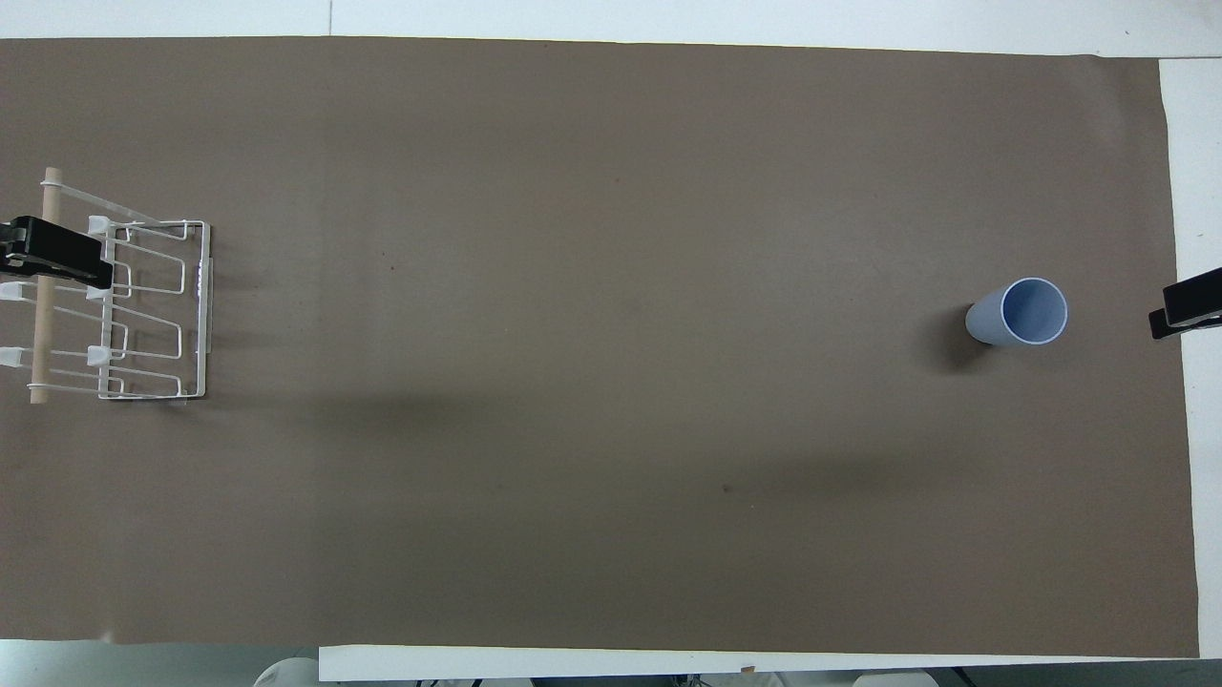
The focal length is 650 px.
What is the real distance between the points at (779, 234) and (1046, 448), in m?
0.443
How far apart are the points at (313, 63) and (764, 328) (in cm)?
70.3
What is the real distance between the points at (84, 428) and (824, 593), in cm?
97.4
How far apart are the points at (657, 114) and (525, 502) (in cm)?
54.5
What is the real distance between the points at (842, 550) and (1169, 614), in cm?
41.4
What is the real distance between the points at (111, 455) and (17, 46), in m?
0.576
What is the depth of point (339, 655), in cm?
81.5
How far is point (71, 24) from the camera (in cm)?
89.2
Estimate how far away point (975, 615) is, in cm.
82.1
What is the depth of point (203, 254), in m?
0.848
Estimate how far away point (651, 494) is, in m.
0.838
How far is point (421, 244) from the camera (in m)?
0.868
